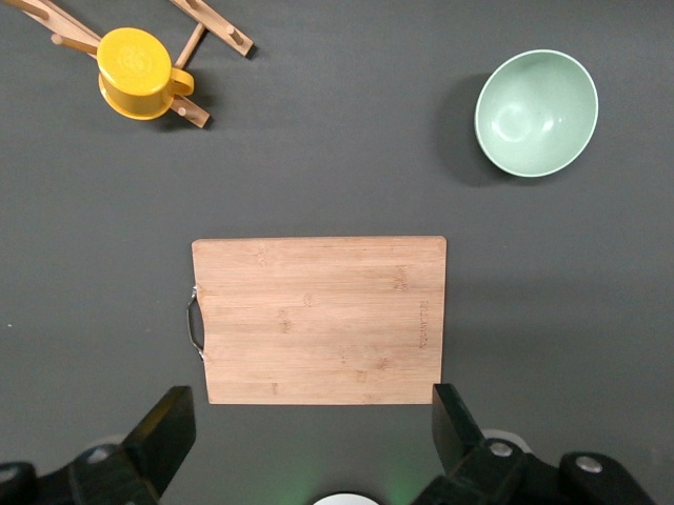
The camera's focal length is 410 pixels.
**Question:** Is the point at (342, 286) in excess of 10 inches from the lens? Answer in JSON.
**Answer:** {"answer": true}

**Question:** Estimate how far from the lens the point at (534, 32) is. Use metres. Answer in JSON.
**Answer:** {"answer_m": 0.482}

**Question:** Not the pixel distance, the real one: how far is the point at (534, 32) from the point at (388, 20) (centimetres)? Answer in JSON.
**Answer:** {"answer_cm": 17.5}

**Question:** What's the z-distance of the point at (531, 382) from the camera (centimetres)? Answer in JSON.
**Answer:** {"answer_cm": 58.0}

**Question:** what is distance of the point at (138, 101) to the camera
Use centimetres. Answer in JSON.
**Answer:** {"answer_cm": 42.1}

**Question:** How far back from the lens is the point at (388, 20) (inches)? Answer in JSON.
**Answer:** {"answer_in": 19.0}

